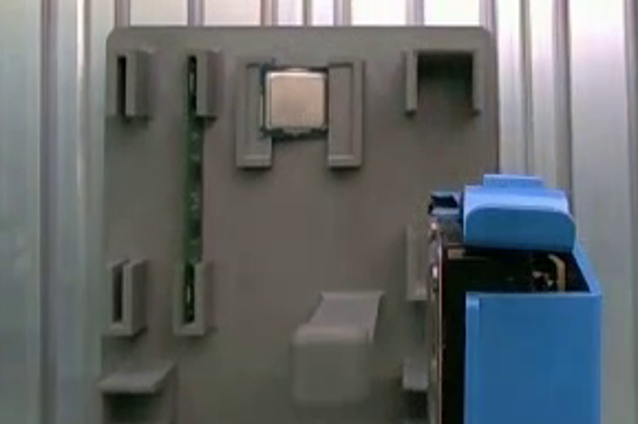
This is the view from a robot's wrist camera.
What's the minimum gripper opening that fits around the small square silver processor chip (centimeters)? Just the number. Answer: 3.2
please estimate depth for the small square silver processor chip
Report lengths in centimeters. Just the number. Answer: 45.2
